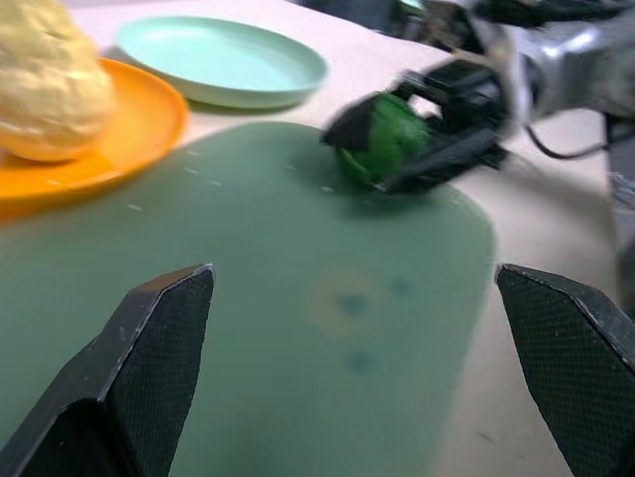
Is point <551, 168> more remote from the camera than point <367, 311>? (yes/no)
Yes

Is the gap between the camera and point <605, 100> smaller than 16 inches? (yes/no)
Yes

What's the as-the-crow-flies distance from point <223, 137> to point <367, 311>?
6.9 inches

